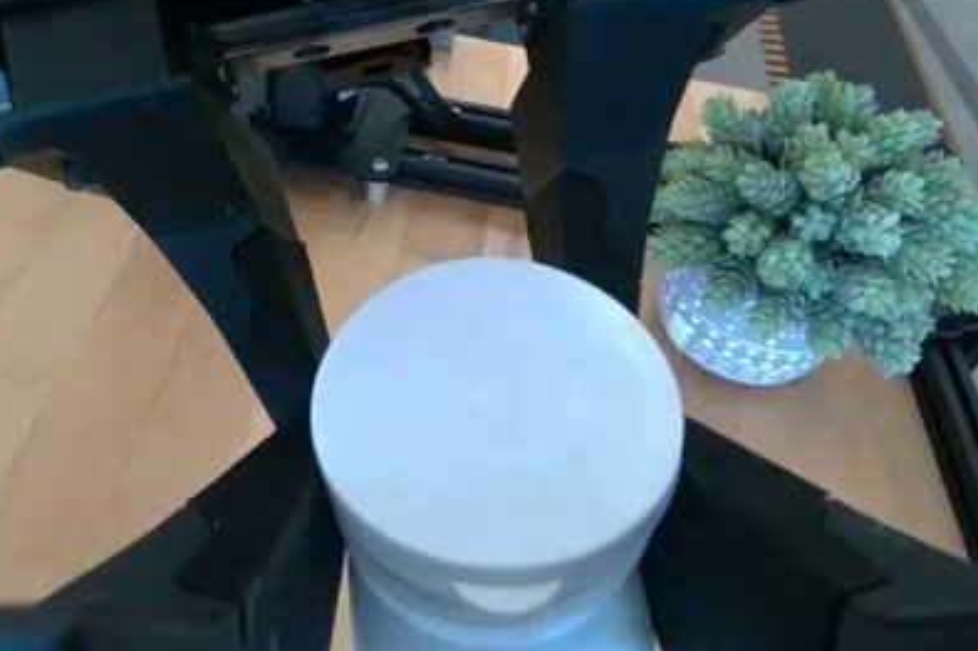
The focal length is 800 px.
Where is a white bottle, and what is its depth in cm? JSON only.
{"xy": [493, 409], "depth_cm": 8.3}
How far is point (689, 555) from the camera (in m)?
0.08
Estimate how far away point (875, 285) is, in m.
0.33
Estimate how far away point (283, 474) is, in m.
0.08
